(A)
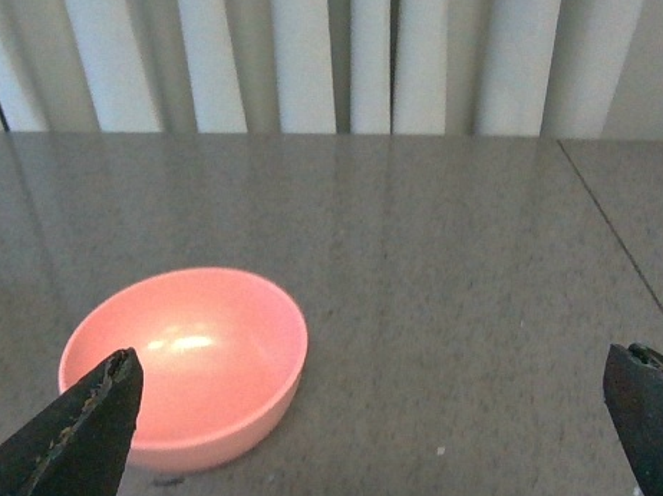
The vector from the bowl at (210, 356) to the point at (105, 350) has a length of 6.6 centimetres.
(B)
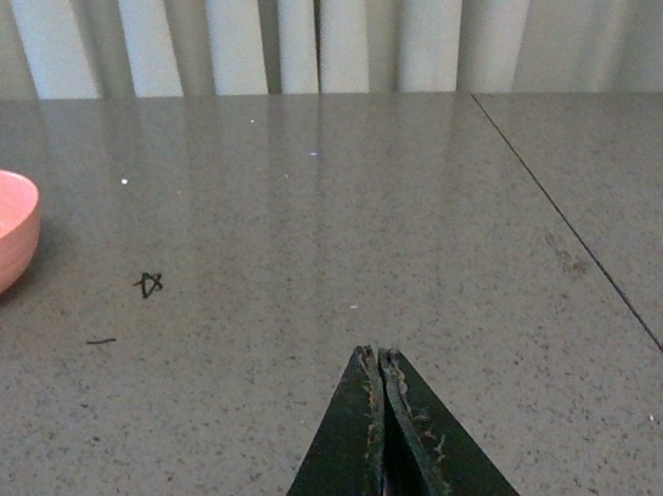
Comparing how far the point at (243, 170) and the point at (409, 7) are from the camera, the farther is the point at (409, 7).
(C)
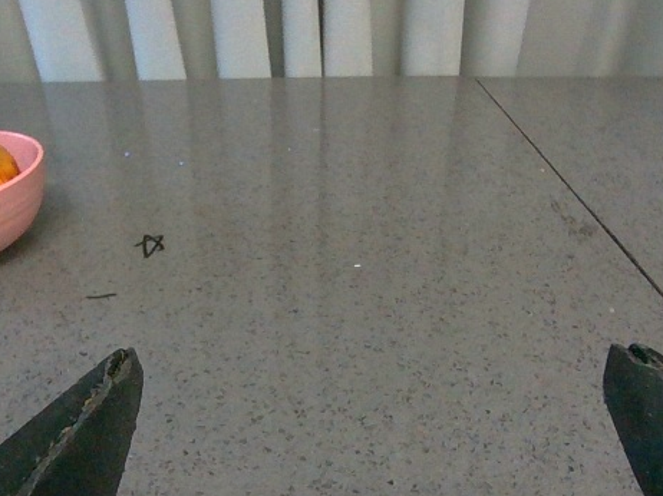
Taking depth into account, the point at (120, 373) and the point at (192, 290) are 24.2 centimetres apart.
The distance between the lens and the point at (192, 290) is 32.7 centimetres.
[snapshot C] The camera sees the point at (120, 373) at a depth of 9.0 centimetres.
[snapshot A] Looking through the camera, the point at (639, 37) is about 62.3 centimetres away.
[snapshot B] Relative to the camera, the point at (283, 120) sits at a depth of 62.8 centimetres.
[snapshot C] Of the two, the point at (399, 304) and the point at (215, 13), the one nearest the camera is the point at (399, 304).
